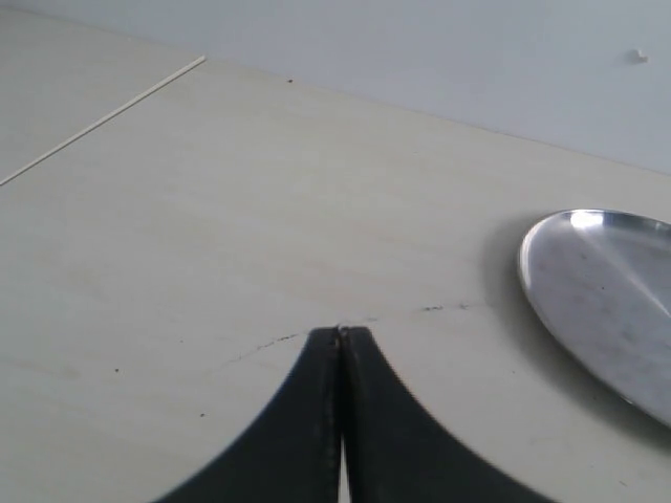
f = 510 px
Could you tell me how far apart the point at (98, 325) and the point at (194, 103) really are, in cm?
About 34.4 centimeters
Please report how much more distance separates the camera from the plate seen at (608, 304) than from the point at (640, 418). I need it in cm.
About 8.2 centimeters
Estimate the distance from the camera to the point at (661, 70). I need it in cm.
About 57.5 centimeters
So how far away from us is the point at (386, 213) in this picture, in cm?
About 47.8 centimeters
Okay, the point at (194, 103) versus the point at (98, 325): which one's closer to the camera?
The point at (98, 325)
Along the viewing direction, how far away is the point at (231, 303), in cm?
About 35.9 centimeters
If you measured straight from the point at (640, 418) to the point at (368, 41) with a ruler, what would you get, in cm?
About 49.6 centimeters
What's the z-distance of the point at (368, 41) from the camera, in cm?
About 64.5 centimeters
